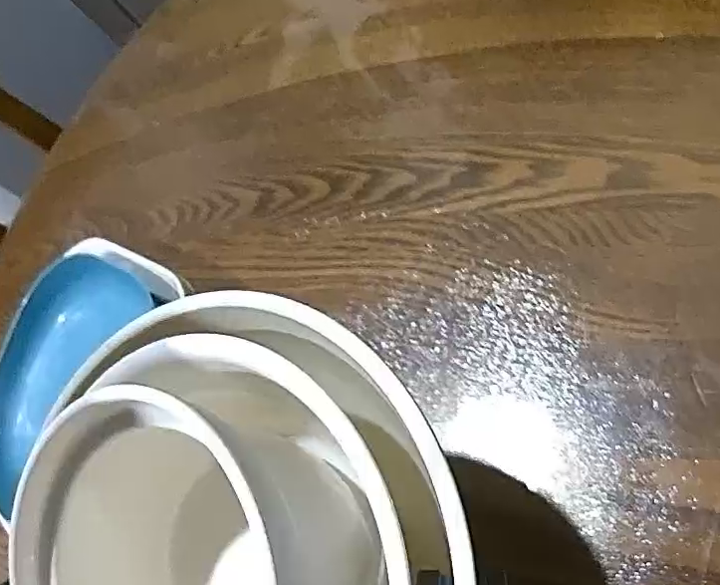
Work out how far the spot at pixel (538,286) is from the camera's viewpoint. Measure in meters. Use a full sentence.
The camera is separated from the spot at pixel (538,286) by 0.206 m.

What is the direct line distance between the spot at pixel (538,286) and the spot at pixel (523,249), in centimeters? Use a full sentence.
A straight line from the spot at pixel (538,286) to the spot at pixel (523,249) would be 1.7 cm long.

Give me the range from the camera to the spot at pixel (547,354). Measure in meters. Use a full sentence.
The camera sees the spot at pixel (547,354) at a depth of 0.192 m.

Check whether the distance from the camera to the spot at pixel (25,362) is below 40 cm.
Yes

